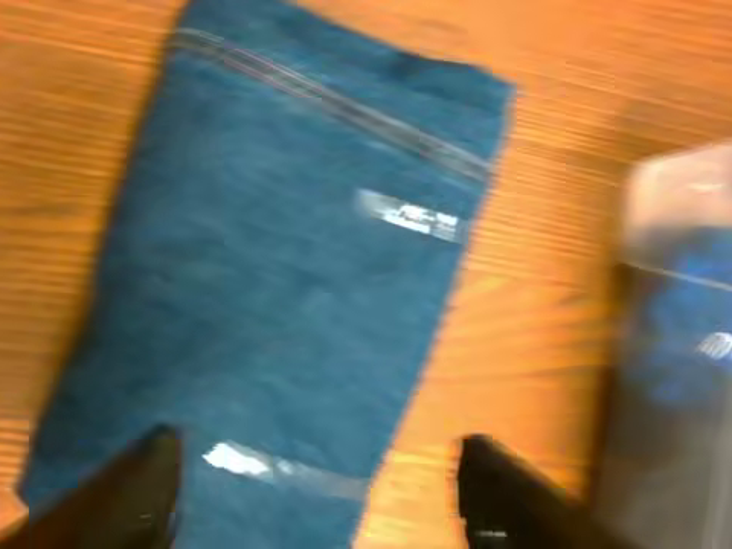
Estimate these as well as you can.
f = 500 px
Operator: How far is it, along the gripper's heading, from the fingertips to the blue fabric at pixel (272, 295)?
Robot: Approx. 16.6 centimeters.
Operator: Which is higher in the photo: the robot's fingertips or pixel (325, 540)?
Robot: The robot's fingertips are higher in the photo.
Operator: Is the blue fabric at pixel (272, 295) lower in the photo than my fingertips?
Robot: No.
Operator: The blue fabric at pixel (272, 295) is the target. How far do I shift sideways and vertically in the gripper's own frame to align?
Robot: Aligning the claw with the blue fabric at pixel (272, 295) in the gripper's frame takes 2.7 centimeters to the left and 5.6 centimeters down.
